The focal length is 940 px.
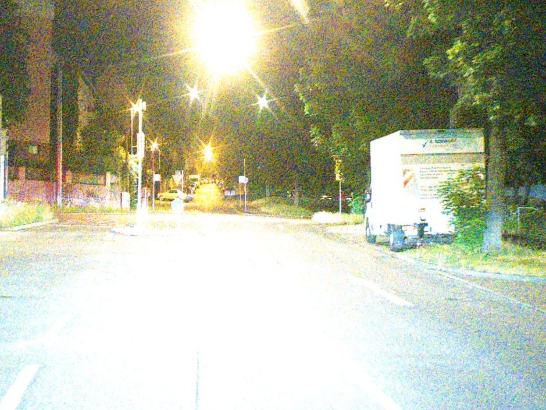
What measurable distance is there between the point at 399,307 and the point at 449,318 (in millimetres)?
1101

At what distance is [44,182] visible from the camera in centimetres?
5972

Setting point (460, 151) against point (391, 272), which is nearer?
point (391, 272)

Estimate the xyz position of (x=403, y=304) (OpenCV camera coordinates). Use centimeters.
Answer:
(183, 133, 1334)

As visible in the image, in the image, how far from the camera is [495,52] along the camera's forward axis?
742 inches

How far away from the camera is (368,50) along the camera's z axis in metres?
35.0

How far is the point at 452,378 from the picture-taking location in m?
8.11

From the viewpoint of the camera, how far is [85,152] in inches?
2929

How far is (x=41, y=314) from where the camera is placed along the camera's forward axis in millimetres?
11215

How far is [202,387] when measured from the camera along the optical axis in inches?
287

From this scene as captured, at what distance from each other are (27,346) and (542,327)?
19.7 feet

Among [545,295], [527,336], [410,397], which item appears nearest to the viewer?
[410,397]

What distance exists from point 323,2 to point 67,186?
30.8 meters

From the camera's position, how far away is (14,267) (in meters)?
17.2

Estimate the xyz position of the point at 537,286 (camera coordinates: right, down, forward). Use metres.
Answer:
(4.42, 1.30, 15.98)

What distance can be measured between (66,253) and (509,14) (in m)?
10.9

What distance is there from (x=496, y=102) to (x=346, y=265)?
456 centimetres

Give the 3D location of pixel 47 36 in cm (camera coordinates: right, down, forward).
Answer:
(-1569, -1112, 6440)

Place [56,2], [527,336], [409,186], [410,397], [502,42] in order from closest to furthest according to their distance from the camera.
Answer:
1. [410,397]
2. [527,336]
3. [502,42]
4. [409,186]
5. [56,2]

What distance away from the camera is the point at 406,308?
12752mm

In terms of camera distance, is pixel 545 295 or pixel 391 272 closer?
pixel 545 295

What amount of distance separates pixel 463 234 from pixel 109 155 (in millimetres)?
49184

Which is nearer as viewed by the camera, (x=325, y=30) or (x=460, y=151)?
(x=460, y=151)
